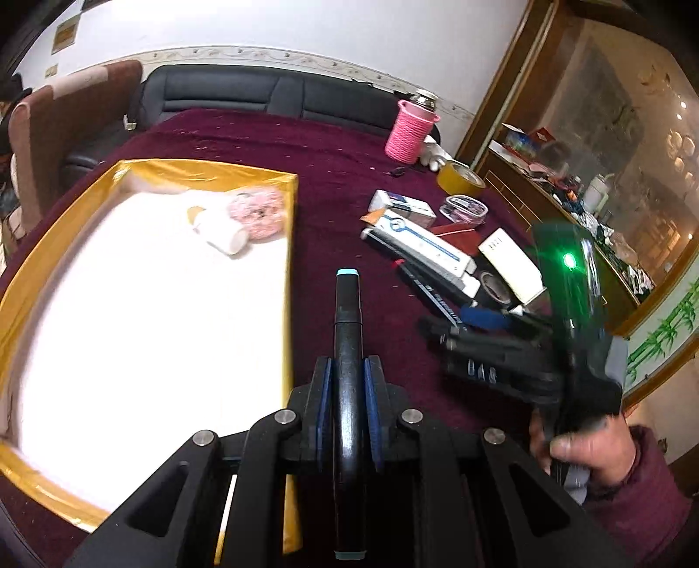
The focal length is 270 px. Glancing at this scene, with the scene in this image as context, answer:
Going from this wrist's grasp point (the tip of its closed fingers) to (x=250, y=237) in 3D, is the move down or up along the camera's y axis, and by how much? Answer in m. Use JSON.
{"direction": "up", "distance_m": 0.084}

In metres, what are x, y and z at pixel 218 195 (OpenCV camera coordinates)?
(-0.145, -0.109, 0.261)

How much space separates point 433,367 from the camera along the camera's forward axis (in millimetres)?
208

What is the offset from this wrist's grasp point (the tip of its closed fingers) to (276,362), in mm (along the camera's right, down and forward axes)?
(-47, 10, 35)

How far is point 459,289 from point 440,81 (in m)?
1.84

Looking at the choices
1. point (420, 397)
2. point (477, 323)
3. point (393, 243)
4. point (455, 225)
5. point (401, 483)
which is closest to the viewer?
point (401, 483)

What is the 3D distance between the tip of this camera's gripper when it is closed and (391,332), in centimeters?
9.6

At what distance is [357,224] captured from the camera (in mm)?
313

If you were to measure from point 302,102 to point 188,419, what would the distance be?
1503 millimetres

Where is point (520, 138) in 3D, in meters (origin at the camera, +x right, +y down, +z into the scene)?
(0.856, -0.775, 0.976)

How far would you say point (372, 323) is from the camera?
220 mm

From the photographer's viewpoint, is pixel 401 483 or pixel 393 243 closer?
pixel 401 483

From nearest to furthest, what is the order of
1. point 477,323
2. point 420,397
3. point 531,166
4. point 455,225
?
point 420,397
point 477,323
point 455,225
point 531,166

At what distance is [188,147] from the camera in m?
0.34

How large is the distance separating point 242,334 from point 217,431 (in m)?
0.07

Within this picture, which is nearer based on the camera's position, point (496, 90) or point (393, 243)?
point (393, 243)

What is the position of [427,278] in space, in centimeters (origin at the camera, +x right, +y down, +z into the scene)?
(8.3, -1.6, 27.4)

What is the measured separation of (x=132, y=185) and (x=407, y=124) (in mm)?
523

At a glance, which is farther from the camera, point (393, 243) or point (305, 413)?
point (393, 243)

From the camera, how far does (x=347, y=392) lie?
0.338ft

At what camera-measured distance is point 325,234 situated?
0.28 meters

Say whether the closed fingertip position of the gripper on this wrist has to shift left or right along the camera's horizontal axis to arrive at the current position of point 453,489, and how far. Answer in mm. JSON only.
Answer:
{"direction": "right", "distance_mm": 25}

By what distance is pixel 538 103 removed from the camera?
0.97 m

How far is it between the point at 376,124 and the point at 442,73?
68.8 centimetres

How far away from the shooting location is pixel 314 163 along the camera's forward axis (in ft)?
1.32

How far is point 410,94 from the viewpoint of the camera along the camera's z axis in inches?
52.19

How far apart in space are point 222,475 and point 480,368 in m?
0.15
